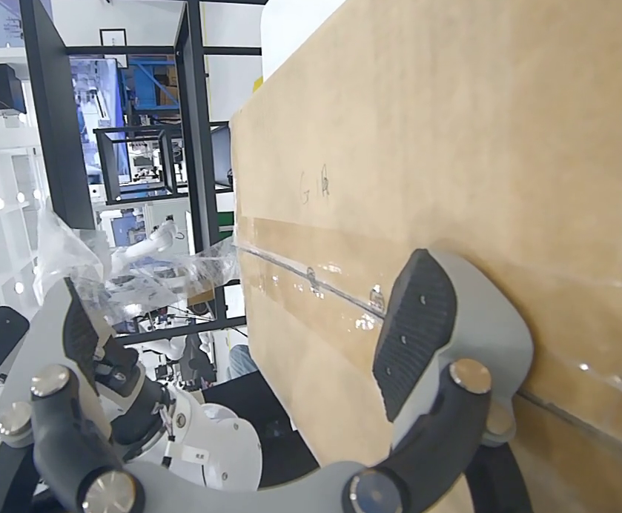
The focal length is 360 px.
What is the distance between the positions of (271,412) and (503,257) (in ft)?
3.233

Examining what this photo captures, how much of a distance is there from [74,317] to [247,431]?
306 millimetres

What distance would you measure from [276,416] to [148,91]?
127.11 inches

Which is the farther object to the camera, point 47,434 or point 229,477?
point 229,477

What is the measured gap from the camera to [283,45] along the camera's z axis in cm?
58.9

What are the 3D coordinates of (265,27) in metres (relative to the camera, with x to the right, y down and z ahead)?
(-0.084, -0.422, 0.645)

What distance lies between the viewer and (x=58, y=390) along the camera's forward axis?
71mm

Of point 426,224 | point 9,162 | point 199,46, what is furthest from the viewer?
point 9,162

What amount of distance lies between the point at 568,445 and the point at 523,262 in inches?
1.60

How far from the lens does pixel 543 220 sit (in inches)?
3.31

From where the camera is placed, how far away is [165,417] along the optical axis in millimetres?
287

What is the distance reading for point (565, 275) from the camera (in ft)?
0.267

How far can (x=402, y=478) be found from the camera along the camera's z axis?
6.4cm

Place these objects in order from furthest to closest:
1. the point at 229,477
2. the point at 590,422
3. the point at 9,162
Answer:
the point at 9,162
the point at 229,477
the point at 590,422

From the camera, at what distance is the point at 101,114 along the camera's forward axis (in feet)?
9.970

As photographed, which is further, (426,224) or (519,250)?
(426,224)

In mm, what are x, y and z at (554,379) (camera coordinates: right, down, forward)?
(54, 28, 86)

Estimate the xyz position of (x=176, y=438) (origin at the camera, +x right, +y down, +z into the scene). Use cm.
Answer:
(-11.4, 15.7, 29.5)

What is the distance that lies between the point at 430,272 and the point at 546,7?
0.064 m

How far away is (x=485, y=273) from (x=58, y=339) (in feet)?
0.364

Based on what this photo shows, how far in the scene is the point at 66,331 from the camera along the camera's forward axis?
0.087 meters

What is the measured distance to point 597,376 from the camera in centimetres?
7.8

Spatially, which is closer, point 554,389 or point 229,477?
point 554,389
